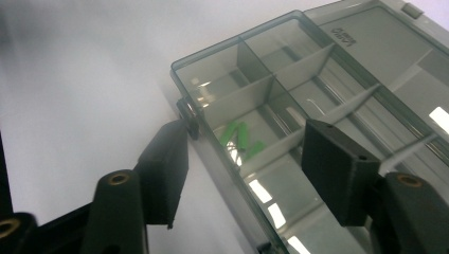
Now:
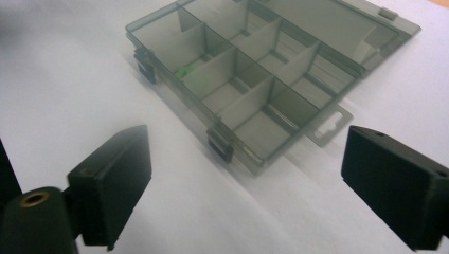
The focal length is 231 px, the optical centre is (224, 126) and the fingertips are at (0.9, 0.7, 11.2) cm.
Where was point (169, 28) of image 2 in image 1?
[224, 61]
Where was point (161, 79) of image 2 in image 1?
[205, 134]
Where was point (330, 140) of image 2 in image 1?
out of view
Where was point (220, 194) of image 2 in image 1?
out of view
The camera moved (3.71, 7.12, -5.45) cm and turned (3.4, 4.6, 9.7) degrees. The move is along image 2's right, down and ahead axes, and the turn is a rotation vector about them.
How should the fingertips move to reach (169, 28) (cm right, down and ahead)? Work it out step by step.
Match in image 1: (224, 61)
Lens distortion: small
Corrected for the turn = (224, 61) rotated by (-3.4, -4.6, -9.7) degrees = (196, 78)
Parallax in y = 78 - 28 = 50 px
Pixels from centre = 78 - 126 = -48 px
Depth = (focal length * move down - pixels from centre * move ahead) / parallax = (231 * 7.12 - (-48) * (-5.45)) / 50 = (1644.72 - 261.6) / 50 = 1383.12 / 50 = 27.7 cm
Right of the camera ≈ -6.5 cm
Down from the camera ≈ -11.9 cm
From the fingertips = (right, down, depth) - fingertips = (-6.5, -11.9, 27.7) - (0.9, 0.7, 11.2) = (-7.4, -12.6, 16.5) cm
Would the fingertips close on that exact spot? no
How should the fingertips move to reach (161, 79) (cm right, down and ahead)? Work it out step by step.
Match in image 1: (205, 134)
Lens distortion: small
Corrected for the turn = (205, 134) rotated by (-3.4, -4.6, -9.7) degrees = (189, 153)
Parallax in y = 153 - 79 = 74 px
Pixels from centre = 153 - 126 = 27 px
Depth = (focal length * move down - pixels from centre * move ahead) / parallax = (231 * 7.12 - 27 * (-5.45)) / 74 = (1644.72 - (-147.15)) / 74 = 1791.87 / 74 = 24.2 cm
Right of the camera = (x - centre x) * depth / focal length = (161 - 224) * 24.2 / 231 = -6.6 cm
Down from the camera = (y - centre y) * depth / focal length = (79 - 126) * 24.2 / 231 = -4.9 cm
From the fingertips = (right, down, depth) - fingertips = (-6.6, -4.9, 24.2) - (0.9, 0.7, 11.2) = (-7.5, -5.6, 13.0) cm
Would the fingertips close on that exact spot? no
